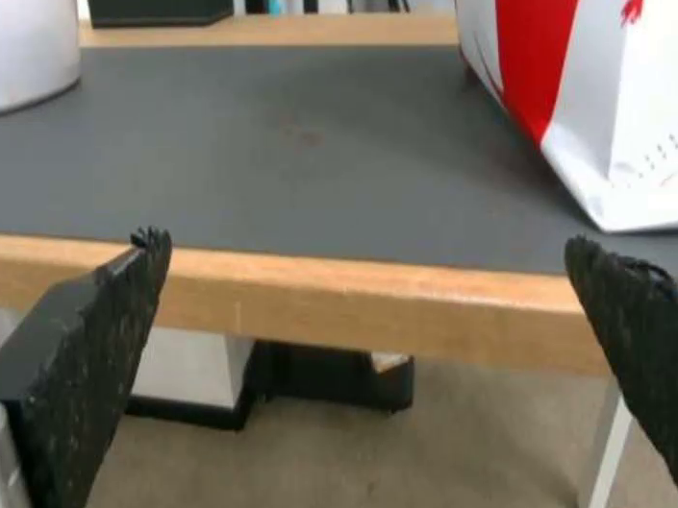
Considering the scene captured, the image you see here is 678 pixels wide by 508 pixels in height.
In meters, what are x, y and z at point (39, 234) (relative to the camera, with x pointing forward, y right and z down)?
(0.247, -0.161, -0.008)

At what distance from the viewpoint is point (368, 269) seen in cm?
21.3

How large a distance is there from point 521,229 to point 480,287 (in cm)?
4.5

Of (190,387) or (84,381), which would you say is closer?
(84,381)

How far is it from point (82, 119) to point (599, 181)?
382 mm

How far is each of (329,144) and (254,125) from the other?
0.07 metres

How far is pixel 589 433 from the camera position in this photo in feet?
3.92

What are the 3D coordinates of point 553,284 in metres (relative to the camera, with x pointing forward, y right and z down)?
(0.200, 0.091, 0.010)

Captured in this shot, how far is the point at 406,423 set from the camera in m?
1.22

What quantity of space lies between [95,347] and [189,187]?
0.20m

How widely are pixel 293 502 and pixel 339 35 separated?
77.5 centimetres

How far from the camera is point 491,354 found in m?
0.20

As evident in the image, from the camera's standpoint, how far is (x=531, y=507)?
1.05 meters

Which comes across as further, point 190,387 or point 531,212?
point 190,387

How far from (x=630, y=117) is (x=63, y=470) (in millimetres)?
229

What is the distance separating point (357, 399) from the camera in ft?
4.04

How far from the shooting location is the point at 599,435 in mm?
976

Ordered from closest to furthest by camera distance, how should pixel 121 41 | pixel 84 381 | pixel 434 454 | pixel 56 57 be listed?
1. pixel 84 381
2. pixel 56 57
3. pixel 121 41
4. pixel 434 454

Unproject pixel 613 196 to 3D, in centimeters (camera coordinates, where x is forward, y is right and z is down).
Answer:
(21.8, 12.6, -2.0)

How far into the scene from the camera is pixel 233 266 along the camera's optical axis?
21.8 centimetres

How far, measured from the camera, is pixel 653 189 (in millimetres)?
215

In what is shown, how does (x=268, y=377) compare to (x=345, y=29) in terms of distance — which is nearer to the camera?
(x=345, y=29)

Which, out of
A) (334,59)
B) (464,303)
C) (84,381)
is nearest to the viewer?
(84,381)
